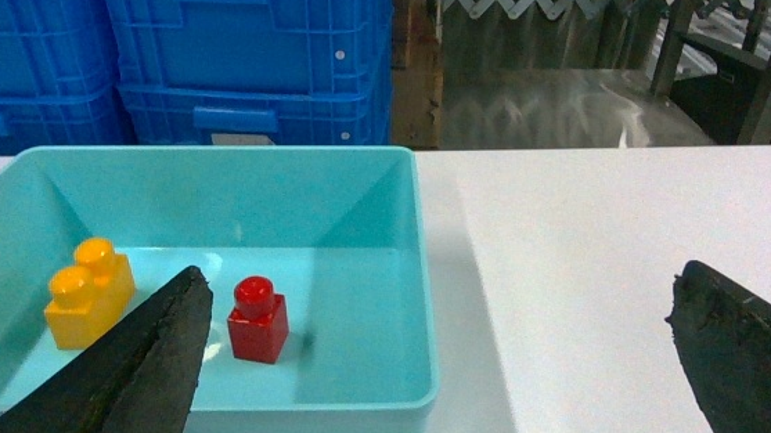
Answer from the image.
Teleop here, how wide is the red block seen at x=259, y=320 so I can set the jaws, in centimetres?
4.1 centimetres
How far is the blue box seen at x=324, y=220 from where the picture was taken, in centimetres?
47.8 centimetres
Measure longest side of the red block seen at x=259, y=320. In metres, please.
0.059 metres
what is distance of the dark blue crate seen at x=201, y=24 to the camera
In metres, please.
0.641 metres
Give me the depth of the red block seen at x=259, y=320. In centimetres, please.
36.6 centimetres
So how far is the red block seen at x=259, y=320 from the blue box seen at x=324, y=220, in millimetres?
126 millimetres
